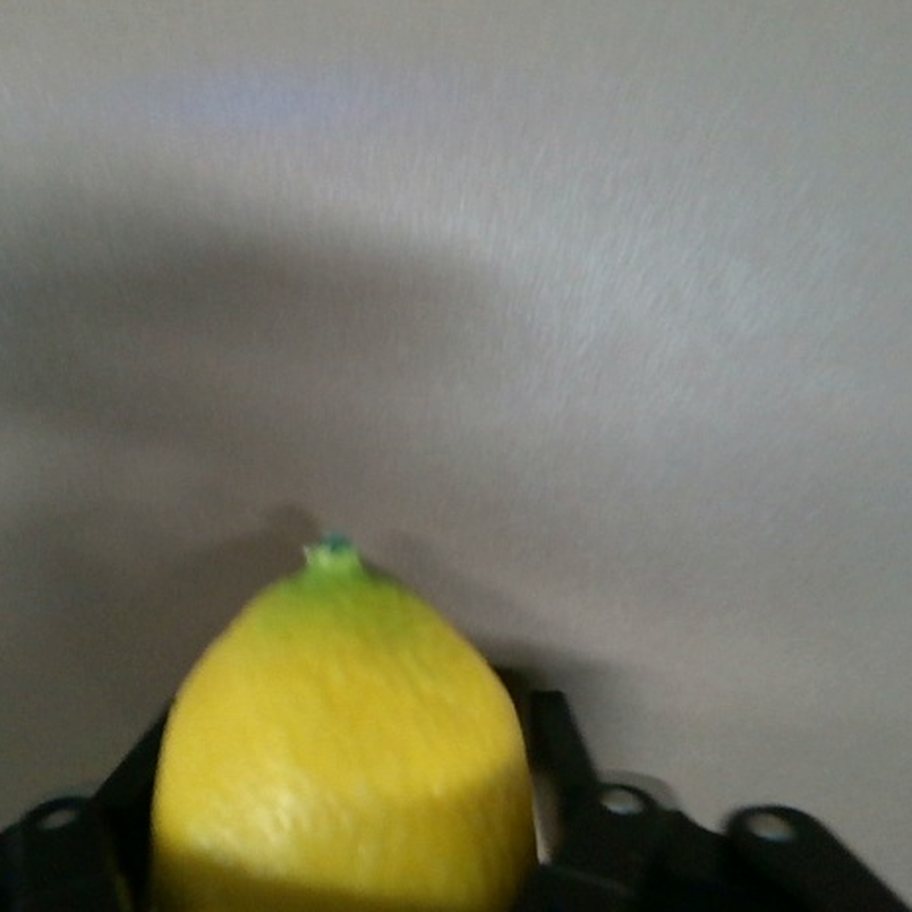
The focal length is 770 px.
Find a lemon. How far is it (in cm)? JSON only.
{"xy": [341, 773], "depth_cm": 9.8}
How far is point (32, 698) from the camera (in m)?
0.15
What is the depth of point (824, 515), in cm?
14.8
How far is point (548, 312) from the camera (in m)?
0.14
